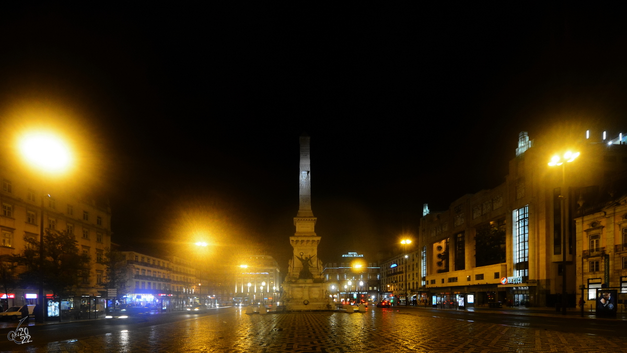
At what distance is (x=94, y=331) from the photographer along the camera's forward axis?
27328mm

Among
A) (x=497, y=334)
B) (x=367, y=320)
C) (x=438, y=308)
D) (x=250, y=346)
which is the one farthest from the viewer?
(x=438, y=308)

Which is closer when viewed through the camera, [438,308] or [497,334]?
[497,334]

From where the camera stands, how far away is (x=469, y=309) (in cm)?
6359

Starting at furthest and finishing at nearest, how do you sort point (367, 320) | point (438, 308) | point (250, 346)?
point (438, 308)
point (367, 320)
point (250, 346)

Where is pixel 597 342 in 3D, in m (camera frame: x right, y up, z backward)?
(9.64, -5.62, -17.41)

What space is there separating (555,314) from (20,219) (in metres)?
51.5

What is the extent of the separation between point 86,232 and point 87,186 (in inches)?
248

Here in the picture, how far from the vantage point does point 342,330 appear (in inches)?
962

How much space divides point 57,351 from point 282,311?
140ft

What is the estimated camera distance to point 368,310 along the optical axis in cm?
5719

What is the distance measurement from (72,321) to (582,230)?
49678 mm

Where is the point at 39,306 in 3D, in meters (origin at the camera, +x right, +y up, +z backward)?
(-19.64, -9.32, -36.75)

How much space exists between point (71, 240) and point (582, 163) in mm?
60631

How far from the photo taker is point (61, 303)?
45.1 m

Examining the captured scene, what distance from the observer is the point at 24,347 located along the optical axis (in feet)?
58.7

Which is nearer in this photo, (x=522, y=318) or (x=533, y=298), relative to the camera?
(x=522, y=318)

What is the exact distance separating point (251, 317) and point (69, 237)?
68.9 ft

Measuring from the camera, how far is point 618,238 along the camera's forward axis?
48.3 meters

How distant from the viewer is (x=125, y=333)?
24.3 m

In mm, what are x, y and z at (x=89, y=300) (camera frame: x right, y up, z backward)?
(-20360, -11235, -46531)

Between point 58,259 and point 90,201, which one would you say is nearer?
point 58,259

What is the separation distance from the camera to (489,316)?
40.2m
